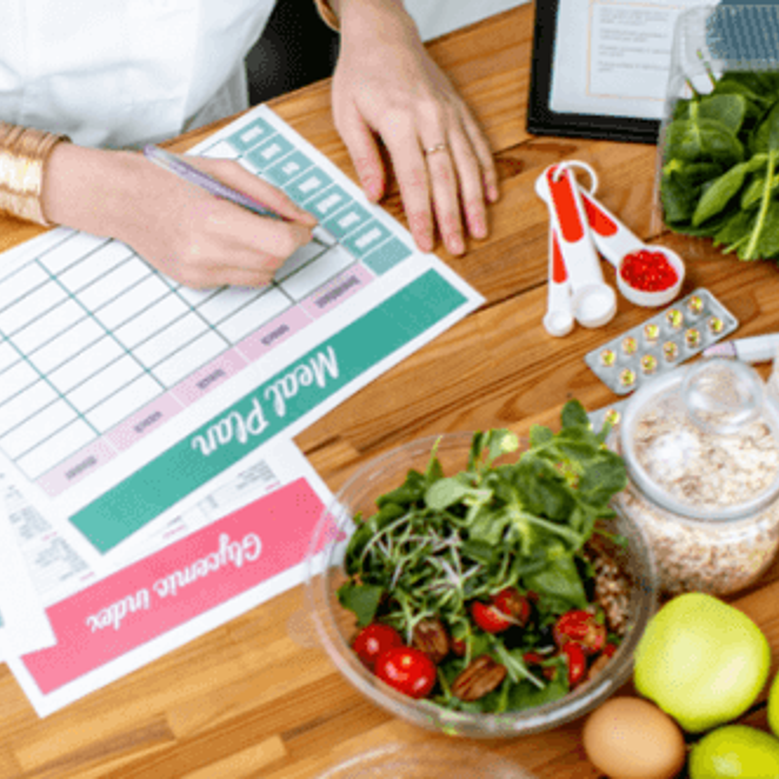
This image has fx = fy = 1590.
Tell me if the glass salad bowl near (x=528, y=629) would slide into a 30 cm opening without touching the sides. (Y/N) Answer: Y
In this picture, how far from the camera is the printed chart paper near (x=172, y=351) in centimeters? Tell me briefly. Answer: From the lens, the printed chart paper near (x=172, y=351) is about 100.8 cm away.
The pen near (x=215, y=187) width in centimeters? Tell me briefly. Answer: The estimated width of the pen near (x=215, y=187) is 1.0 cm.
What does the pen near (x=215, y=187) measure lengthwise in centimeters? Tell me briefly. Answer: The physical length of the pen near (x=215, y=187) comes to roughly 14.0 cm.
